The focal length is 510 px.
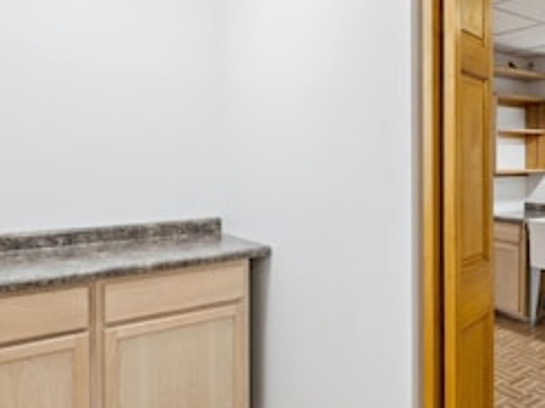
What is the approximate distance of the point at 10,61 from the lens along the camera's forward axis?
8.34 feet

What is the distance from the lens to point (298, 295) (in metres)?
2.30

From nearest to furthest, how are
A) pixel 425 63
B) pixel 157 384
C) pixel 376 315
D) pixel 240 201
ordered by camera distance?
pixel 425 63 → pixel 376 315 → pixel 157 384 → pixel 240 201

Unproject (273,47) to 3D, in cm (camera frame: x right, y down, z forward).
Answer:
(3, -74, 237)

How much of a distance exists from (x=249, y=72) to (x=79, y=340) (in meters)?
1.40

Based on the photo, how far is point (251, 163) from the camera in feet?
8.71

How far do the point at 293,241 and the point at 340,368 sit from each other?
586 millimetres

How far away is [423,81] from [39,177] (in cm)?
191

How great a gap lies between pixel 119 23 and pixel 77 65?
30cm

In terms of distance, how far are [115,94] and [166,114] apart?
263 millimetres

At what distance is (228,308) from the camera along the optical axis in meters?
2.48

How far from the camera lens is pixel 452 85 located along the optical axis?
144 cm

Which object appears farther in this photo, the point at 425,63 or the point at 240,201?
the point at 240,201

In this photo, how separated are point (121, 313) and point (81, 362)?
217 mm

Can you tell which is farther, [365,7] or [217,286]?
[217,286]

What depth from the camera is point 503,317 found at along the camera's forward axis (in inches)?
161

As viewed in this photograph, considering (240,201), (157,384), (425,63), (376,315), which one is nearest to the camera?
(425,63)

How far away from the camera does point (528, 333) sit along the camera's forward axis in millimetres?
3687

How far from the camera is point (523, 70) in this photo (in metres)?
3.94

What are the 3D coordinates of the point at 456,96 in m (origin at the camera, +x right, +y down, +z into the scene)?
(0.57, -0.33, 1.45)

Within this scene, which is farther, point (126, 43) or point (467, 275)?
point (126, 43)

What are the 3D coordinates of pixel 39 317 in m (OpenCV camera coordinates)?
(-0.82, 0.40, 2.15)

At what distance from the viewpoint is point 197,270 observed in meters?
2.41
